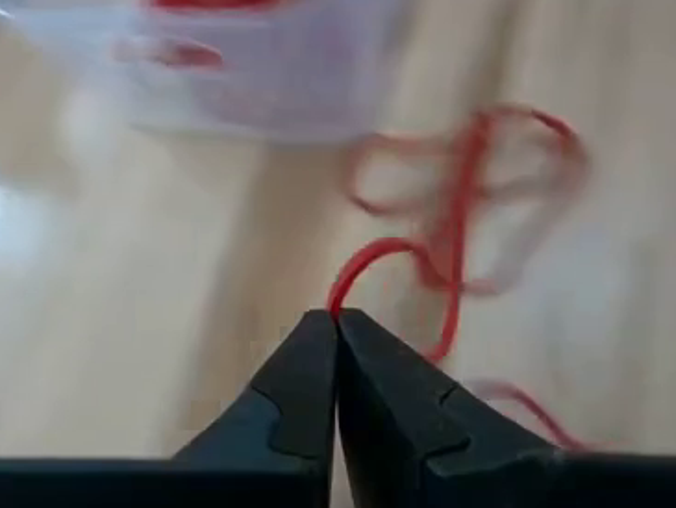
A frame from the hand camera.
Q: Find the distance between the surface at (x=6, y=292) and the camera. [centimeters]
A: about 24.3 centimeters
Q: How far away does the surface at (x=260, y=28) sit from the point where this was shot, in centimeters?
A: about 16.3 centimeters
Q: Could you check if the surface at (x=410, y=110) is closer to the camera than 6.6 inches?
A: no
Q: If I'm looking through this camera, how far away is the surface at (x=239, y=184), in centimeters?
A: about 23.9 centimeters
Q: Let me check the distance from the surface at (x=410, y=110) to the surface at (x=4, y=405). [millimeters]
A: about 195 millimeters
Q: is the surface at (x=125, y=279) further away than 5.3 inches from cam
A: yes
